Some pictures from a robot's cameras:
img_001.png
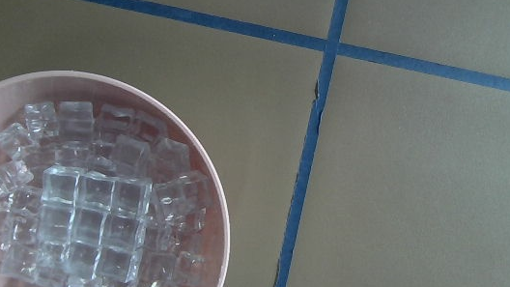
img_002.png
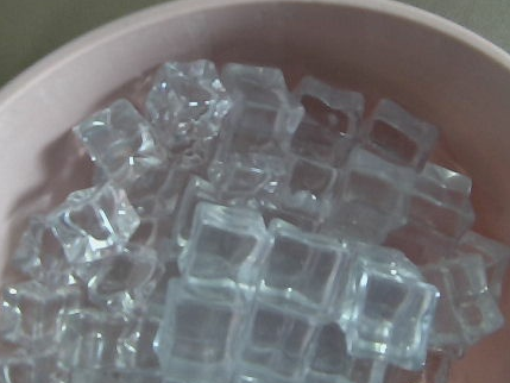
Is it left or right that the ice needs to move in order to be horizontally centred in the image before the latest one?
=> Right.
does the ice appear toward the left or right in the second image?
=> Right.
